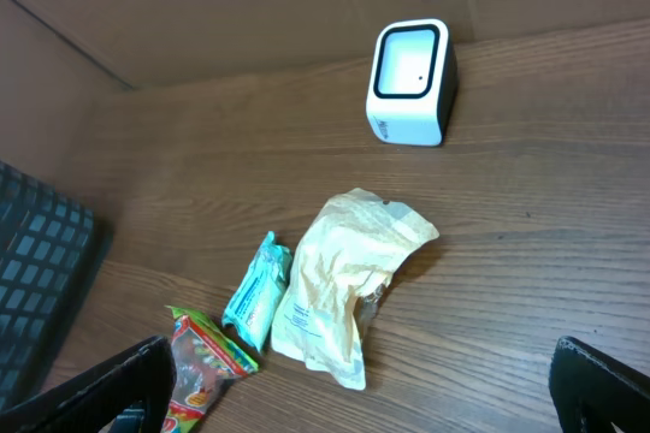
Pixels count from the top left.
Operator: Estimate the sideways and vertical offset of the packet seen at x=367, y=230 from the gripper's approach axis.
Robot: 0.6 cm right; 11.0 cm down
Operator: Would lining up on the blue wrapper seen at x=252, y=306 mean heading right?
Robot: nope
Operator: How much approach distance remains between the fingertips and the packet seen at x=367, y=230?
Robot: roughly 28.6 cm
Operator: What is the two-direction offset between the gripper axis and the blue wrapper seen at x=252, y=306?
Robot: 12.7 cm left; 21.2 cm down
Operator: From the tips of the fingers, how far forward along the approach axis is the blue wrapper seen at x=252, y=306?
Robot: roughly 29.3 cm
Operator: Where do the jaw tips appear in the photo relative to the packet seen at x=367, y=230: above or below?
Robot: below
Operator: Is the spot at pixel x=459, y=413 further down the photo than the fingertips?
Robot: yep
